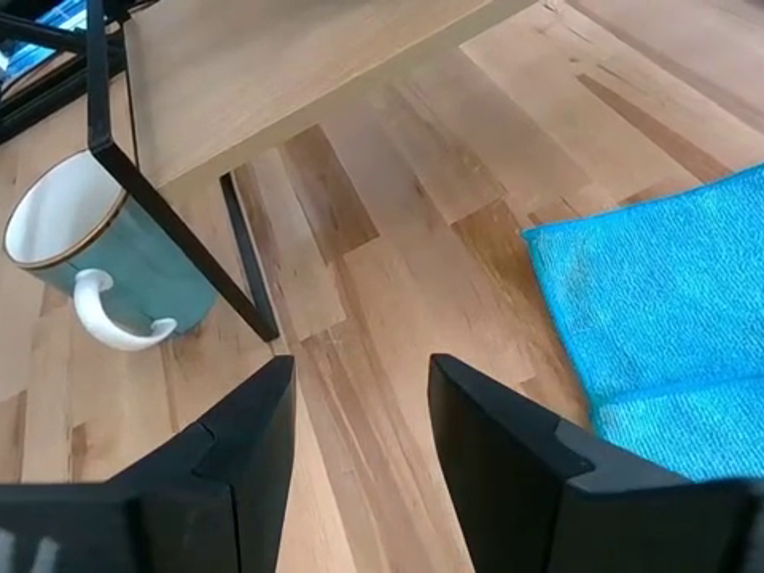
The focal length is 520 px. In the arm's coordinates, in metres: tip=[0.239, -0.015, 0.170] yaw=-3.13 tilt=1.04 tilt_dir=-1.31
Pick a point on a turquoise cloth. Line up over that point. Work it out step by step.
Turquoise cloth: pixel (680, 276)
Spot straight below the gripper: (487, 536)
Error right in the image ≈ 0.120 m
Error up in the image ≈ 0.116 m
Image right, in the arm's axes = (cos(yaw), sin(yaw)) = (cos(-3.13), sin(-3.13)) = (-1.000, -0.012)
Image up, in the arm's axes = (-sin(yaw), cos(yaw)) = (0.012, -1.000)
Move = error right × image right + error up × image up = 0.120 × (-1.000, -0.012) + 0.116 × (0.012, -1.000) = (-0.119, -0.117) m
Goal = tip + move = (0.239, -0.015) + (-0.119, -0.117) = (0.120, -0.132) m
Length of the move = √((-0.119)² + (-0.117)²) = 0.167 m
Lined up before moving (within 0.02 m)? 0.167 ≥ 0.02, so no
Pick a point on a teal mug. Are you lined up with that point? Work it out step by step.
Teal mug: pixel (104, 265)
Spot straight below the gripper: (487, 536)
Error right in the image ≈ -0.182 m
Error up in the image ≈ 0.141 m
Image right, in the arm's axes = (cos(yaw), sin(yaw)) = (cos(-3.13), sin(-3.13)) = (-1.000, -0.012)
Image up, in the arm's axes = (-sin(yaw), cos(yaw)) = (0.012, -1.000)
Move = error right × image right + error up × image up = -0.182 × (-1.000, -0.012) + 0.141 × (0.012, -1.000) = (0.184, -0.139) m
Goal = tip + move = (0.239, -0.015) + (0.184, -0.139) = (0.423, -0.154) m
Length of the move = √(0.184² + (-0.139)²) = 0.231 m
Lined up (within 0.02 m)? 0.231 ≥ 0.02, so no
